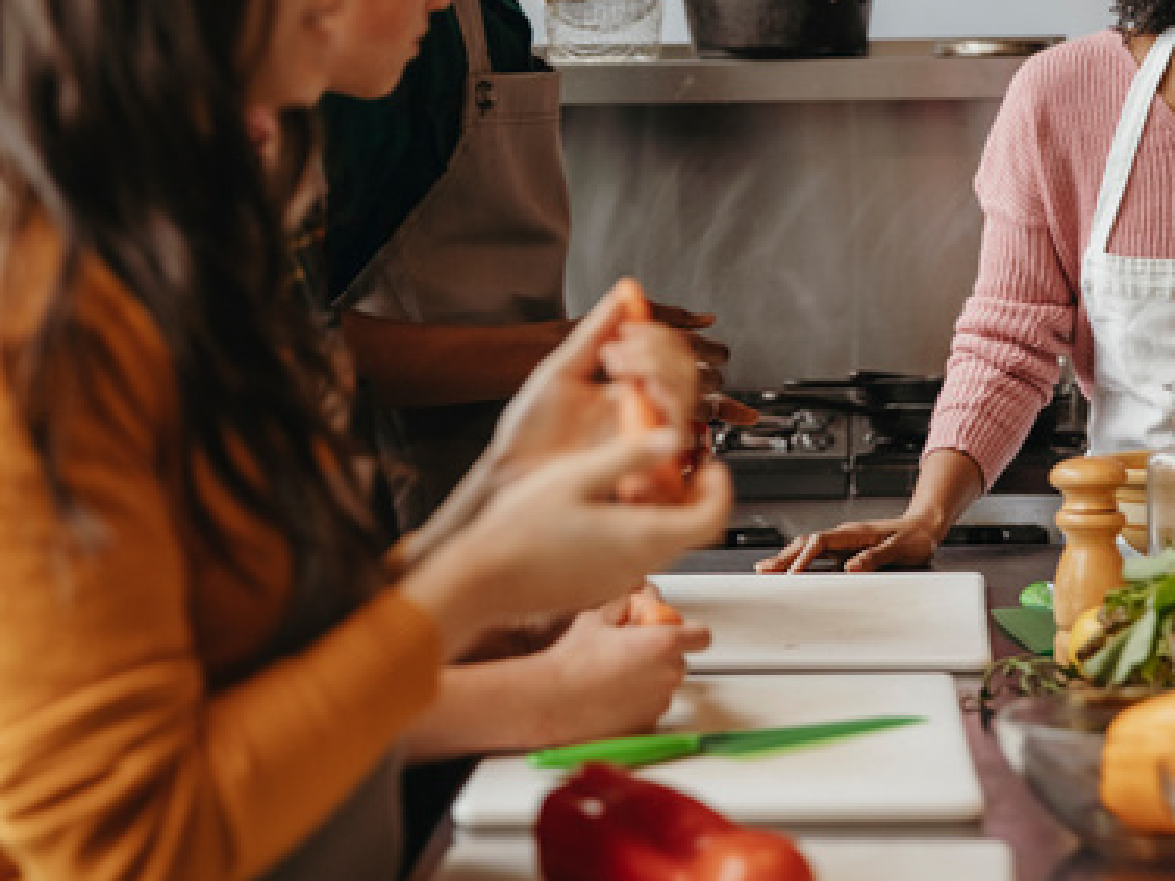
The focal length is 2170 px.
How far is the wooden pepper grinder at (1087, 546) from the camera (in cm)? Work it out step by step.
Edge pixels: (1067, 459), (1067, 661)
Actual span across the line of sight: about 13.5 cm
Span in pixels = 661 - 459 = 202 px
Distance from the camera = focal length * actual span / span in pixels = 2170 * 13.5 / 202 = 145.0 cm
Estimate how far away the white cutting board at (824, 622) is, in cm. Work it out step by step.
Edge pixels: (667, 602), (988, 602)
Actual span across the line of sight: about 23.3 cm
Span in pixels = 988 - 667 = 321 px
Distance from the camera = focal length * actual span / span in pixels = 2170 * 23.3 / 321 = 157.5 cm
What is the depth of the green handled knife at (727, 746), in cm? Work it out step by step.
Edge pixels: (532, 763), (924, 721)
Actual span across the line of sight: about 22.5 cm
Span in pixels = sqrt((924 - 532)^2 + (763 - 721)^2) = 394 px
Distance from the camera = focal length * actual span / span in pixels = 2170 * 22.5 / 394 = 123.9 cm
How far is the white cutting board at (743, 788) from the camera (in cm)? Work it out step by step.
Edge pixels: (455, 802), (983, 798)
Actual span across the line of sight: about 29.6 cm
Span in pixels = sqrt((983 - 455)^2 + (802 - 798)^2) = 528 px
Distance from the camera = focal length * actual span / span in pixels = 2170 * 29.6 / 528 = 121.7 cm
